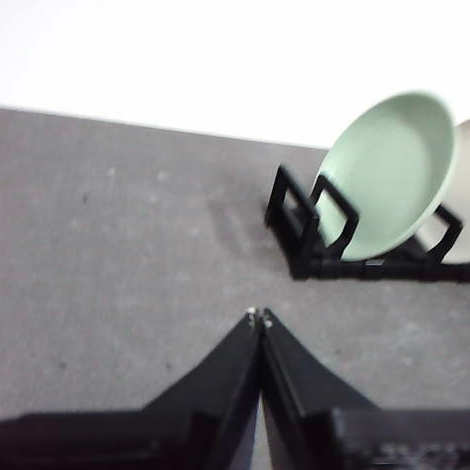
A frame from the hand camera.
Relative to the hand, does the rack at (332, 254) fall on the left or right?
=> right
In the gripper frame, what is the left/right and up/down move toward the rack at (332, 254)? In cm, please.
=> right 7.8 and down 12.0
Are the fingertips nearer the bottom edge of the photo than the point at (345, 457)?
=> no
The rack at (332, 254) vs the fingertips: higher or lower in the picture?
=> higher
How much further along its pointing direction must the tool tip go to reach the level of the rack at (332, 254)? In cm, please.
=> 33.0
